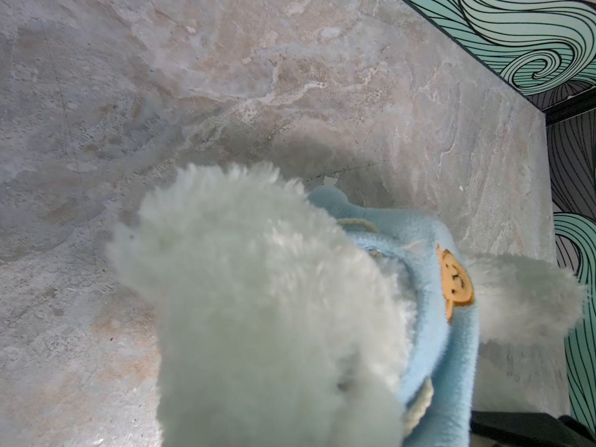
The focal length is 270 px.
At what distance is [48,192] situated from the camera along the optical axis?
19.2 centimetres

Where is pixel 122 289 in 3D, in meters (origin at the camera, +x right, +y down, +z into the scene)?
(-0.132, 0.047, 0.201)

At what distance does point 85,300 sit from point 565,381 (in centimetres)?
75.0

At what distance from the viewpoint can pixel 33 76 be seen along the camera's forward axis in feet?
0.658

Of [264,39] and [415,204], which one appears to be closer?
[264,39]

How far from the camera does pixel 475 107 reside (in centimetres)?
47.4

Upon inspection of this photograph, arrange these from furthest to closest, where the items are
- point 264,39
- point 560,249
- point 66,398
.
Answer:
point 560,249
point 264,39
point 66,398

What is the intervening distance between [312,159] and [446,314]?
210 millimetres

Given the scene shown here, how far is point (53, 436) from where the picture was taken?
0.171 m

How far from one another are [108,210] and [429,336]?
228mm

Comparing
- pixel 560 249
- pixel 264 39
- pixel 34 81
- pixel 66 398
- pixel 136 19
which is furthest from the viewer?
pixel 560 249

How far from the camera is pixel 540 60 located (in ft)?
1.783

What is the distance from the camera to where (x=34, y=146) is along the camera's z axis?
0.194m

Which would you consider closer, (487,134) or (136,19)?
(136,19)

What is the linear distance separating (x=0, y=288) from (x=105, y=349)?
72 mm

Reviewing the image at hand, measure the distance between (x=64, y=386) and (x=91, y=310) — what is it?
0.155 feet

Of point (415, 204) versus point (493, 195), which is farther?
point (493, 195)

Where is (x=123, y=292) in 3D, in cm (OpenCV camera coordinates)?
(-13.0, 4.9, 20.1)

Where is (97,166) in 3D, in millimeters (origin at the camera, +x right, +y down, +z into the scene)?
(-152, -40, 208)

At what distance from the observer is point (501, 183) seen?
475 mm

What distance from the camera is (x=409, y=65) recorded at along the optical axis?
15.92 inches

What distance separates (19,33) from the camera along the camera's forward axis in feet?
0.662

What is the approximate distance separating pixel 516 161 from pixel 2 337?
2.395 ft
